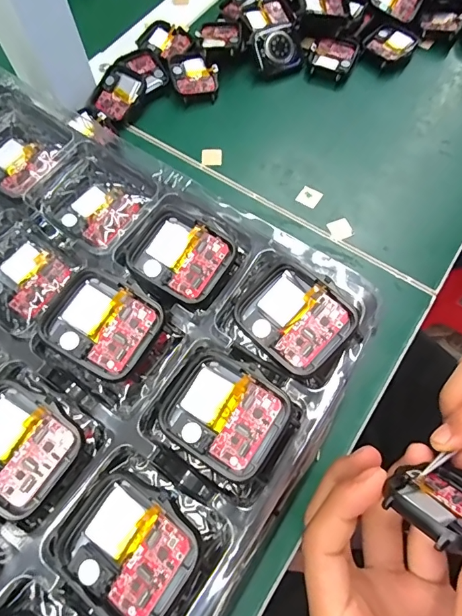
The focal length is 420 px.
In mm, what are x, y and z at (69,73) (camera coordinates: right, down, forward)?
(-116, -169, 304)

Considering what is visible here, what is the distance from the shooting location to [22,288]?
0.642ft

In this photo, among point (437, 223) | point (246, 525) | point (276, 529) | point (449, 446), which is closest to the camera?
point (246, 525)

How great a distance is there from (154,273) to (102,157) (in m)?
0.075

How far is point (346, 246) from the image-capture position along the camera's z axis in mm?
290

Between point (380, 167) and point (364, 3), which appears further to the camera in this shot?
point (364, 3)

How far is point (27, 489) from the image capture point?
5.88 inches

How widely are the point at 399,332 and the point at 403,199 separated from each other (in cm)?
11.0

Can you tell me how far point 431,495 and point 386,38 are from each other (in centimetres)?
36.6

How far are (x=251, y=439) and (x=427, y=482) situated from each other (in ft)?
0.300

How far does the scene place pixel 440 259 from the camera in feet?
0.942

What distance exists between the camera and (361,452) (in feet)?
0.670

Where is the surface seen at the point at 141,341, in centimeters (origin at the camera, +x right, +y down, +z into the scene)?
(-3.6, 1.4, 17.1)

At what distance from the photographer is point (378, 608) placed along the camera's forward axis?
0.626 feet

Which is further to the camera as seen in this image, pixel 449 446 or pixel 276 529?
pixel 276 529

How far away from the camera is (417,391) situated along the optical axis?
0.499 m

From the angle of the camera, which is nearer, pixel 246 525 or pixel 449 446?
pixel 246 525

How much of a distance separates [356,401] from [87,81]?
11.98 inches

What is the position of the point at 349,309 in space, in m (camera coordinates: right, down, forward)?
(0.047, 0.001, 0.166)

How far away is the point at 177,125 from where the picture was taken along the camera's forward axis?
33.6 cm

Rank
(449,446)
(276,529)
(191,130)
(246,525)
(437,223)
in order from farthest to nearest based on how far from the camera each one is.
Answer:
1. (191,130)
2. (437,223)
3. (276,529)
4. (449,446)
5. (246,525)

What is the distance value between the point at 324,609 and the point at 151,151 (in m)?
0.309

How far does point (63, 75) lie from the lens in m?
0.297
